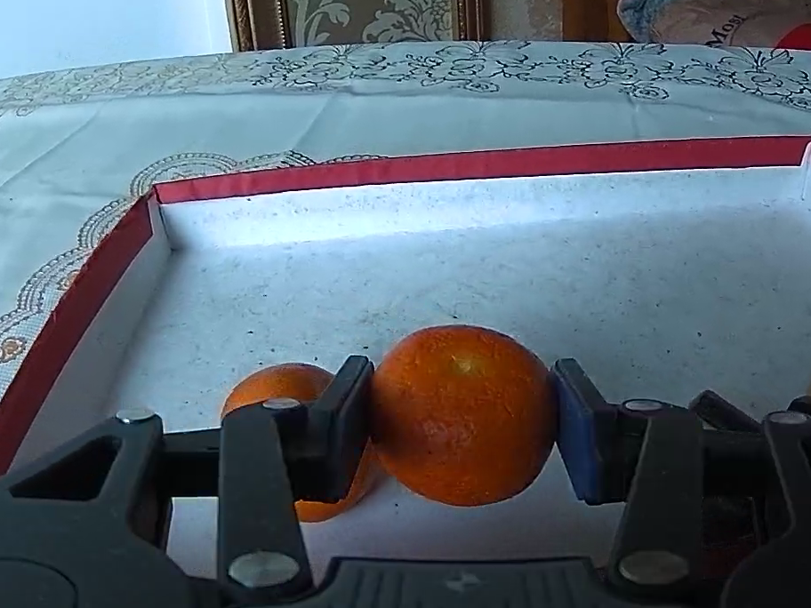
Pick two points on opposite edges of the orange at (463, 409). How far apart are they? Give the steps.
Actual size: about 3.9 cm
Edges: (463, 325), (463, 505)
Size in the image = 505 - 325 = 180 px
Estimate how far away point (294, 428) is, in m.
0.10
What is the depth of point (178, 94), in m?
0.51
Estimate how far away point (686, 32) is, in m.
1.00
